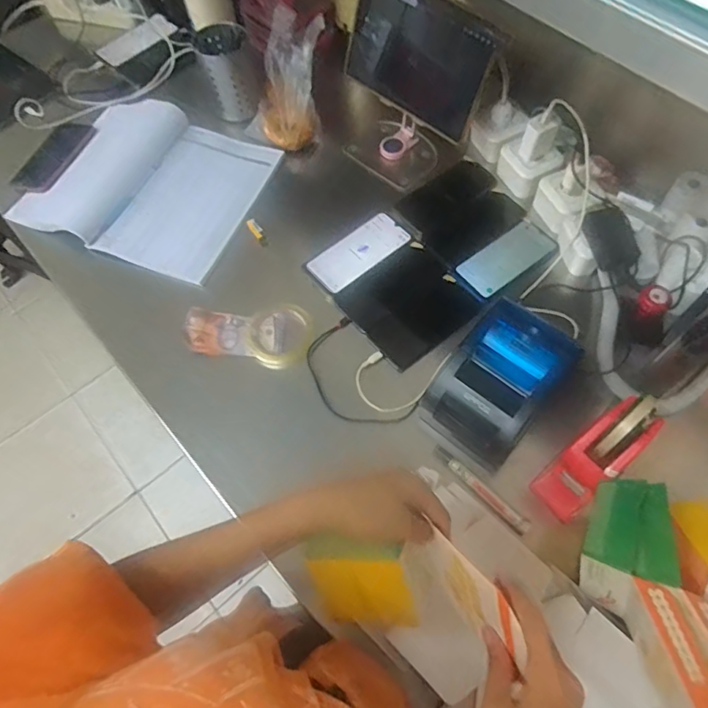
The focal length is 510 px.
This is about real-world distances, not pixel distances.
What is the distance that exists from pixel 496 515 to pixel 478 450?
7.7 cm

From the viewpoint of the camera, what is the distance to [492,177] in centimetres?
86.8

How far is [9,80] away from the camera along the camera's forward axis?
120.0 centimetres

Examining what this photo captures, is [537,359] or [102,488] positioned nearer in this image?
[537,359]

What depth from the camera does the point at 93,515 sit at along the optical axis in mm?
1399

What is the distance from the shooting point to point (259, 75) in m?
0.928

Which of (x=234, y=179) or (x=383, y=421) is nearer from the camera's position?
(x=383, y=421)

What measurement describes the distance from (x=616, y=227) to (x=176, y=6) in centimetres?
98.2

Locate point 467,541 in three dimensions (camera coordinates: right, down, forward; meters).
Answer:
(0.134, 0.219, 0.584)

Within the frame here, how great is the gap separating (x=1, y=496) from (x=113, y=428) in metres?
0.314

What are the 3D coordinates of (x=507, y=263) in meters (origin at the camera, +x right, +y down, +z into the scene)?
(0.234, -0.137, 0.756)

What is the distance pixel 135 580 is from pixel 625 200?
0.801 m

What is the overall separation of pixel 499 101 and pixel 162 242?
0.587 m

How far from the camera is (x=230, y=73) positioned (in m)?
0.909

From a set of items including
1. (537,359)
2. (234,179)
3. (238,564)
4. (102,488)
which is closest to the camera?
(238,564)

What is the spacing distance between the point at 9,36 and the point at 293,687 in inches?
54.78

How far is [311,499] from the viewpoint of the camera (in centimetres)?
42.0

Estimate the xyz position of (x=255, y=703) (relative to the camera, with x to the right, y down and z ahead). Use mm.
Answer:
(-52, 188, 272)

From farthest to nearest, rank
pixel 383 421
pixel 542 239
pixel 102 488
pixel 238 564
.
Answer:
pixel 102 488 > pixel 542 239 > pixel 383 421 > pixel 238 564

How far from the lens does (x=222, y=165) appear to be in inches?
34.95

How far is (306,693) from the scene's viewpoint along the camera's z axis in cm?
35.5

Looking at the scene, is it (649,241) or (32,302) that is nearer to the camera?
(649,241)

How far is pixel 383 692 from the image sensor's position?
1.485 ft
